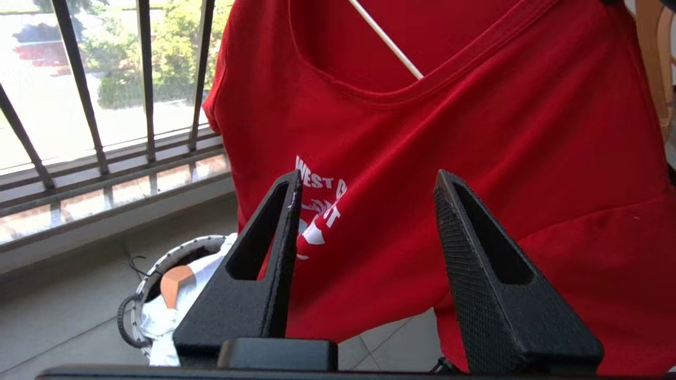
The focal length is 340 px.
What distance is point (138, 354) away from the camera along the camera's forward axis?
2.668 feet

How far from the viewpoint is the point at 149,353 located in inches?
31.90

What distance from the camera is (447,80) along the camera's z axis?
268 mm

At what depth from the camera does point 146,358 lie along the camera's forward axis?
81.7 cm

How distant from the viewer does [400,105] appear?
0.953ft

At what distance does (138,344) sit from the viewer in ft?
2.64
